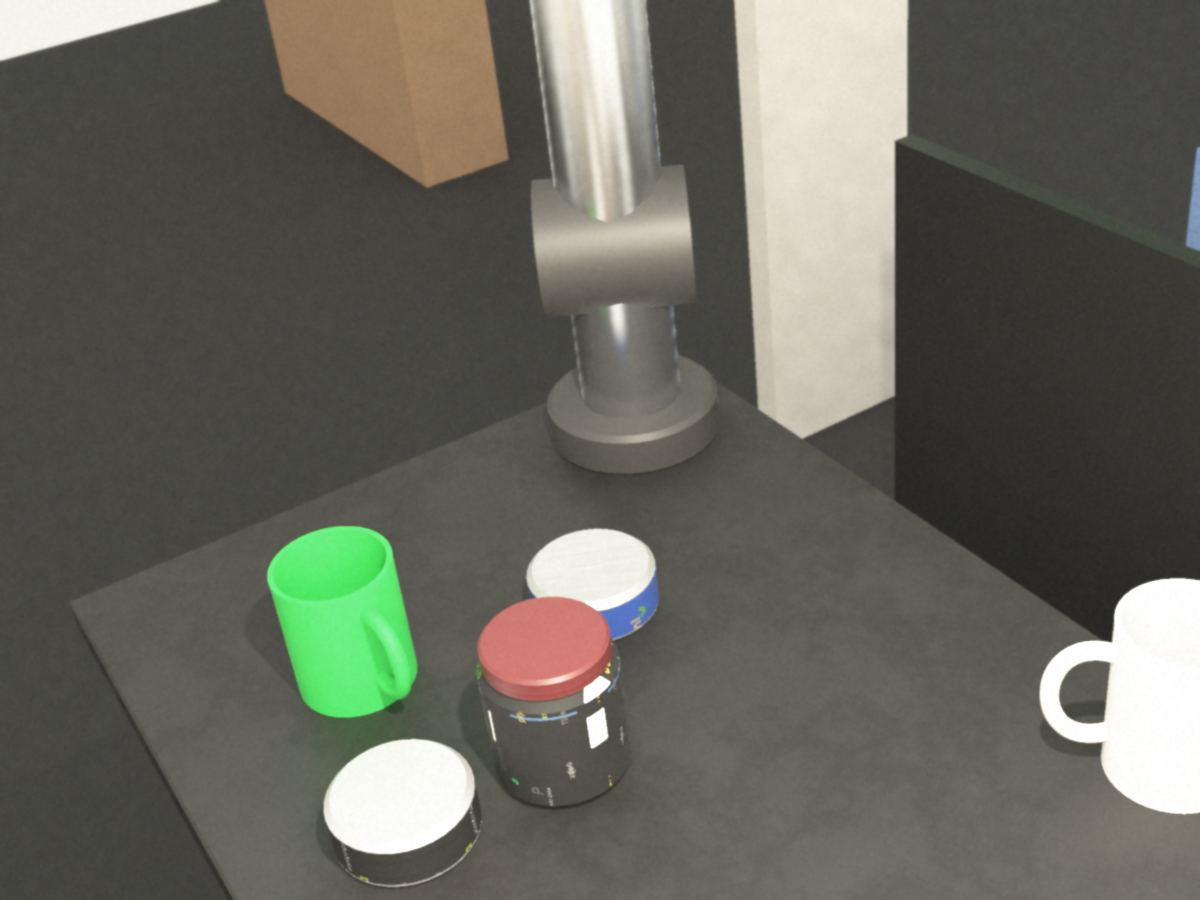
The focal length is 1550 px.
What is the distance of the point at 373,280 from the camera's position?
3.333 m

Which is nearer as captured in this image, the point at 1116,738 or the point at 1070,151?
the point at 1116,738

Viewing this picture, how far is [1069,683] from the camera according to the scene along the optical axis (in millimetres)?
927

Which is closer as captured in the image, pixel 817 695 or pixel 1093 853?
pixel 1093 853

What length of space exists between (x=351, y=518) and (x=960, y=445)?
0.596 metres

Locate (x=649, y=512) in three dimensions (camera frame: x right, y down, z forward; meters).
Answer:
(0.036, 0.045, 1.115)

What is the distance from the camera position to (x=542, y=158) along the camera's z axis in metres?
3.785

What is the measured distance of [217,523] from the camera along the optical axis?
2634 millimetres

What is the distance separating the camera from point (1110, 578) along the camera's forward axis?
1.326m

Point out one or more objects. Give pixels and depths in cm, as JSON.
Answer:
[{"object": "can", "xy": [599, 576], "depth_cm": 100.4}, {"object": "jar", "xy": [553, 701], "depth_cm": 84.3}]

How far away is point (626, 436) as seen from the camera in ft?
3.733

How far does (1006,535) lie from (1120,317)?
11.61 inches

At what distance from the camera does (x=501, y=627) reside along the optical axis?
87.5cm

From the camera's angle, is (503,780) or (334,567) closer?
(503,780)

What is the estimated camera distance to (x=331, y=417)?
2.882 meters

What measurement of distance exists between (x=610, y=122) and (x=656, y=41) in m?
3.490

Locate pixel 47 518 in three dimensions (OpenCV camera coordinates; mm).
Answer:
(-963, 119, 2702)

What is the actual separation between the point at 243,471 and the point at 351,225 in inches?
39.07
